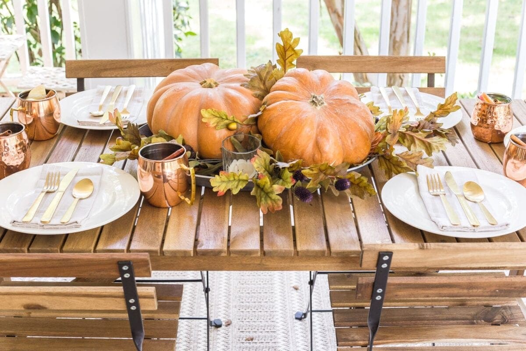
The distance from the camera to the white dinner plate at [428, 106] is 249 cm.
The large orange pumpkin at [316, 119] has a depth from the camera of 203 cm.
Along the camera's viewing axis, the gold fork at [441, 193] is 203 cm out.
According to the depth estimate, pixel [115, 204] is 198 cm from the camera.
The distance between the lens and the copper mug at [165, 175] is 196 cm.
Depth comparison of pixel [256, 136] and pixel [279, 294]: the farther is pixel [279, 294].
